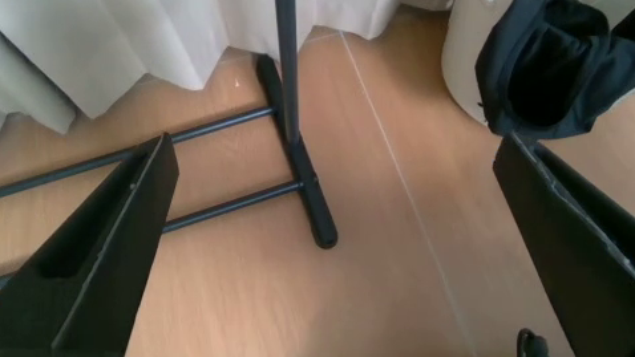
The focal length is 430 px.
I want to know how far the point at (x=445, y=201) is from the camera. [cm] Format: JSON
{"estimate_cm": 80.9}

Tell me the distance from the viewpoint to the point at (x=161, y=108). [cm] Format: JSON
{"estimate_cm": 84.4}

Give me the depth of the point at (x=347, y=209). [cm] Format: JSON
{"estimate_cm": 79.7}

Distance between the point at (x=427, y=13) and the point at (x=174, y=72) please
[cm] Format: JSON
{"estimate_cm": 55.2}

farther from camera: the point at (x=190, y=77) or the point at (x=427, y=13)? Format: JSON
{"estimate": "point at (x=427, y=13)"}

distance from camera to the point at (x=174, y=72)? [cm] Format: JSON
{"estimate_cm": 77.0}

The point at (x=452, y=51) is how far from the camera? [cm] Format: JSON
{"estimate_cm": 79.3}

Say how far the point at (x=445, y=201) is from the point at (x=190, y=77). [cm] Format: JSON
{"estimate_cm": 51.9}

